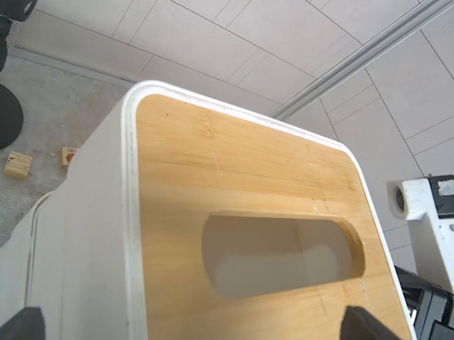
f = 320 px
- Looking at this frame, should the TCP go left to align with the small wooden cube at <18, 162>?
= yes
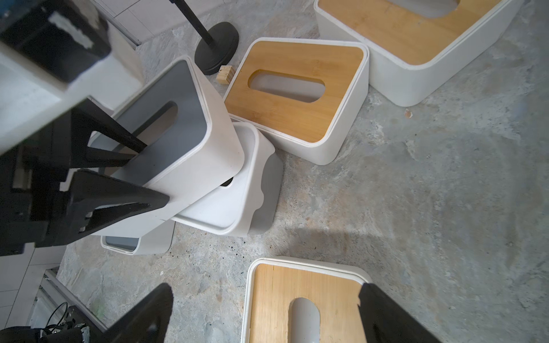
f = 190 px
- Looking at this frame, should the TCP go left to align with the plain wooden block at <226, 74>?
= yes
